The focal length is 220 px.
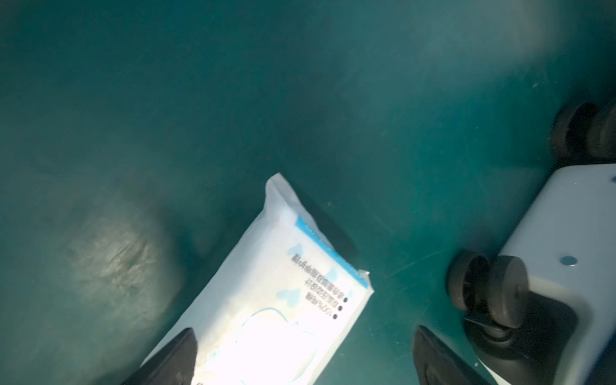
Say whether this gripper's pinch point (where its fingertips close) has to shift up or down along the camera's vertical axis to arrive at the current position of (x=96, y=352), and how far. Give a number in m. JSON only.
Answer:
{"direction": "down", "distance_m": 0.023}

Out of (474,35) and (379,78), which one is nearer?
(379,78)

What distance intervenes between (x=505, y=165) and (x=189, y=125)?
0.289 meters

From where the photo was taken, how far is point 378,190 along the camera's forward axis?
0.540 ft

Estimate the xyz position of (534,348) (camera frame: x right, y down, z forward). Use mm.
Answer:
(192, 115, 179)

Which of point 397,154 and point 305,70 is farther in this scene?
point 397,154

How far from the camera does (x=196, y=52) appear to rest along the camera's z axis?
0.362ft

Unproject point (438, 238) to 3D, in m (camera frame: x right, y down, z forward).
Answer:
(0.124, 0.033, 0.200)

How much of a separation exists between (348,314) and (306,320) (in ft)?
0.080

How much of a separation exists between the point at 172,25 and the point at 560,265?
1.079ft

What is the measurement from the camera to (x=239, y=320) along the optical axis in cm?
10.7

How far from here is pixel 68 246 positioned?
10.2 cm

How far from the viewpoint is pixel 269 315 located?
4.35 inches

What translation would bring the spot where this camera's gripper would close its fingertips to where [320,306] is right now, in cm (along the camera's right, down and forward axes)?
(0.9, 0.2, 2.1)

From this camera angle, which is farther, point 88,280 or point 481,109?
point 481,109

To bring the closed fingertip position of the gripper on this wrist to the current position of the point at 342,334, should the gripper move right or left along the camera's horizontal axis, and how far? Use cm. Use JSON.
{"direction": "right", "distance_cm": 2.2}

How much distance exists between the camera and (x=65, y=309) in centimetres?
10.6

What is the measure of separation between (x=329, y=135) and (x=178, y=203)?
0.320 feet

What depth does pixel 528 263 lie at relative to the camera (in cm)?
20.5

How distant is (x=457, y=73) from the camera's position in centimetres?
17.8

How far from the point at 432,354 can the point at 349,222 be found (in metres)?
0.092

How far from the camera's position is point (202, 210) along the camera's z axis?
0.121 meters

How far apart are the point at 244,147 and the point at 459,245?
0.220 metres

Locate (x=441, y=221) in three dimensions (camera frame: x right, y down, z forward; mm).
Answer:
(126, 17, 198)

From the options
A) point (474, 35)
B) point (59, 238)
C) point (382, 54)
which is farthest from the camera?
point (474, 35)

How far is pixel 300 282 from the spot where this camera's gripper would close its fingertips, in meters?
0.021

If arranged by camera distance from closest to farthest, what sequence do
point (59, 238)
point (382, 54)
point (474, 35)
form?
point (59, 238), point (382, 54), point (474, 35)
